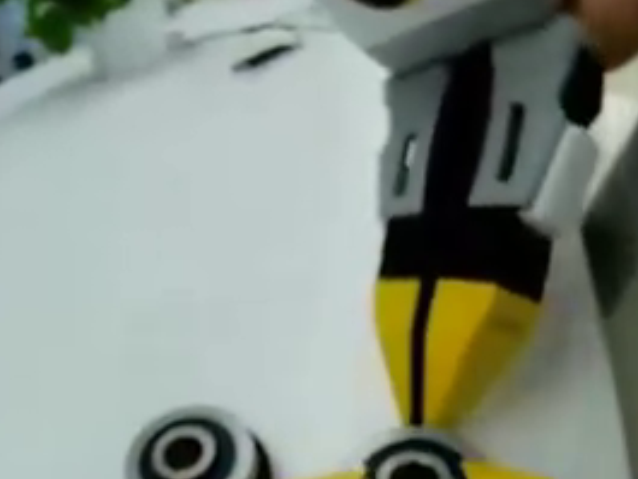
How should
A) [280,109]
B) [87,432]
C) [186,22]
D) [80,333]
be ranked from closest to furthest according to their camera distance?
[87,432] < [80,333] < [280,109] < [186,22]

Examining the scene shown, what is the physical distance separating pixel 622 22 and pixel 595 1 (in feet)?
0.058

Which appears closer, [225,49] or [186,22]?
[225,49]

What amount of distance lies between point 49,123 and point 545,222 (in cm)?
62.7

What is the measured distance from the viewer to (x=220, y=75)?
614mm

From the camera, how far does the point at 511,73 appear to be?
0.144 m

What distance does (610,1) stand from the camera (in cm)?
16.9

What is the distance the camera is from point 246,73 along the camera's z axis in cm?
60.0

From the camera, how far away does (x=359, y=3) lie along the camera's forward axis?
0.149 metres

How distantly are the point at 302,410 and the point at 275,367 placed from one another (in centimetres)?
2.5

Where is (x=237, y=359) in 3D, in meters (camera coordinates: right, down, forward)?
(-0.033, 0.047, 0.196)

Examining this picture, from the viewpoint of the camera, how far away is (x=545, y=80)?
13.3cm

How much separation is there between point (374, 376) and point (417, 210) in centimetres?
6.2

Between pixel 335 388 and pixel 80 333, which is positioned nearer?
pixel 335 388

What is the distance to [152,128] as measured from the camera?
0.468 metres

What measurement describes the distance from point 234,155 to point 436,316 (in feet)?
0.874

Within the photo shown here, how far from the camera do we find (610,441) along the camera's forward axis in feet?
0.442

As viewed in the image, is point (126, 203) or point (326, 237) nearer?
point (326, 237)

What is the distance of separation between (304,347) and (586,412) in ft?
0.351

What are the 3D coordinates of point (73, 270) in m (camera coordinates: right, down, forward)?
(-0.142, 0.018, 0.271)

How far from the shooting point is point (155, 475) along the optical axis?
13.2 centimetres

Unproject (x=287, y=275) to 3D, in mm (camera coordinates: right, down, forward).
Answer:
(-15, 17, 238)

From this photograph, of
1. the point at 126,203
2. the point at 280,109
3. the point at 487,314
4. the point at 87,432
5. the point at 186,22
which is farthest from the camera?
the point at 186,22
